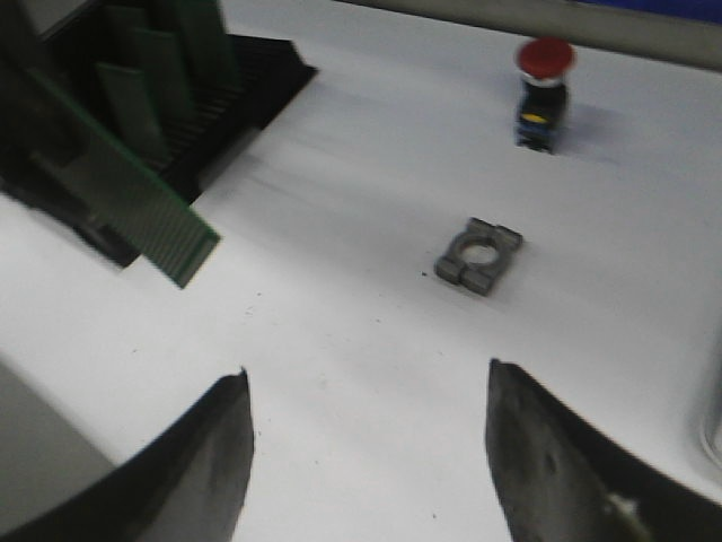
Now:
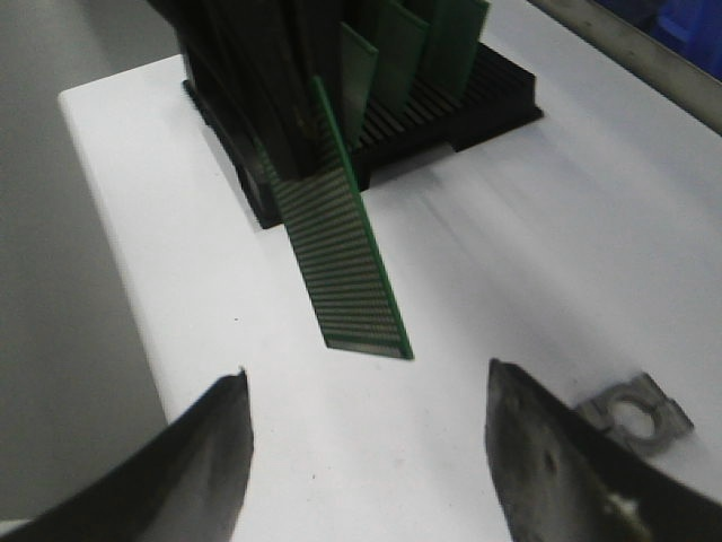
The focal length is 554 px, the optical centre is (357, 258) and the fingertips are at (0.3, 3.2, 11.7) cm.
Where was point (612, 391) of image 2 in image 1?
[455, 243]
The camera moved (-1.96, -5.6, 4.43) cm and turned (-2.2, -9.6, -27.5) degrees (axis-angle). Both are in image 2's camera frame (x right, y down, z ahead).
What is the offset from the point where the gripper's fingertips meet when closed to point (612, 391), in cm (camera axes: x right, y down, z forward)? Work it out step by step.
In image 1: (455, 243)
Lens distortion: small
Without the rotation = (455, 243) rotated by (2.2, 9.6, 27.5) degrees = (552, 293)
Shift in y = 293 - 391 = -98 px
Pixels from centre = 293 - 258 = 35 px
Depth = (focal length * move down - pixels from centre * move ahead) / shift = (554 * (-5.6) - 35 * 4.43) / (-98) = (-3102.4 - 155.05) / (-98) = -3257.45 / (-98) = 33.2 cm
Right of the camera ~ 15.1 cm
Down from the camera ~ 7.9 cm
From the fingertips = (right, down, depth) - fingertips = (15.1, 7.9, 33.2) - (0.3, 3.2, 11.7) = (14.8, 4.7, 21.5) cm
Is that point where the fingertips would close? no
